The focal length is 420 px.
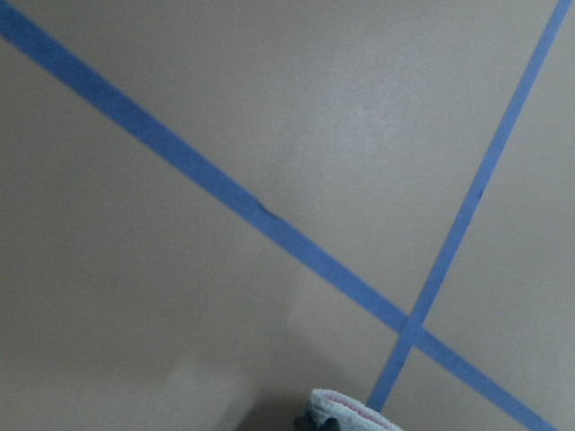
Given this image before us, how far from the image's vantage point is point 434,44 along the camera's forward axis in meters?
0.22

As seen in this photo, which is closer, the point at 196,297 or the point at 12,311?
the point at 12,311

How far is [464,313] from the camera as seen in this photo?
0.23 meters

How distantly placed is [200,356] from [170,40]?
4.88 inches

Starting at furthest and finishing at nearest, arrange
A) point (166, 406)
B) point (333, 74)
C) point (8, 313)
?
point (333, 74)
point (166, 406)
point (8, 313)

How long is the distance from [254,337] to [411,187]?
0.352ft

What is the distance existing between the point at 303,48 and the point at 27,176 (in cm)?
12.2

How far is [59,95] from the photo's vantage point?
0.14 meters

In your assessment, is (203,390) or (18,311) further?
(203,390)

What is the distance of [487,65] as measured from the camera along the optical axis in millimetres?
236

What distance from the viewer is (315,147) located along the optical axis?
18.8 centimetres

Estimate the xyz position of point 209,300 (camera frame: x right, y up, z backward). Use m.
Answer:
(-0.031, -0.033, -0.166)

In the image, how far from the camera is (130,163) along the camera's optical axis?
155 millimetres

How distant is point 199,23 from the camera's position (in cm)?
16.7

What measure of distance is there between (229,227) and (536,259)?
193 millimetres

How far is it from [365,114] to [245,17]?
0.07m

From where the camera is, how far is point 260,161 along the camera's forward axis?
0.580 feet

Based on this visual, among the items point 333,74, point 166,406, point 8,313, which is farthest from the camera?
point 333,74

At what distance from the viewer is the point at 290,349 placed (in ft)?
0.59

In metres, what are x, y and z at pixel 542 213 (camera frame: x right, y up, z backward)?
(0.156, 0.002, -0.254)

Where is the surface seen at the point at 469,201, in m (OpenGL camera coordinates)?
(0.099, 0.009, -0.228)

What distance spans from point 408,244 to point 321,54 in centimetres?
10.1

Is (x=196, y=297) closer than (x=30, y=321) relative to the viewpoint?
No
